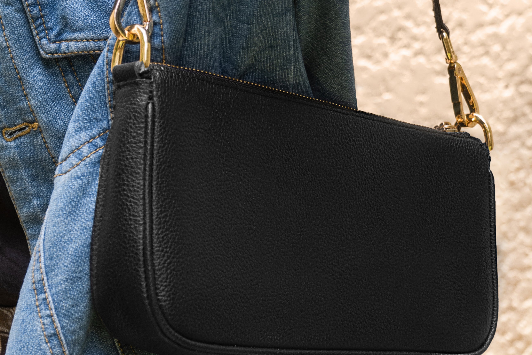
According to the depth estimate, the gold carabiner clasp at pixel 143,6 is 0.635 meters from the camera.
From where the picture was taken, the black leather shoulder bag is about 0.638 meters away.
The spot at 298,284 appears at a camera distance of 0.634 meters.
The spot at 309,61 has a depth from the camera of 0.696 meters.
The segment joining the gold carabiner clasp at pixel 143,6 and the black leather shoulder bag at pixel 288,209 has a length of 0.146 meters.
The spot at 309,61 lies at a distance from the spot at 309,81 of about 0.014 meters.
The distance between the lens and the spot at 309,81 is 0.701 meters.
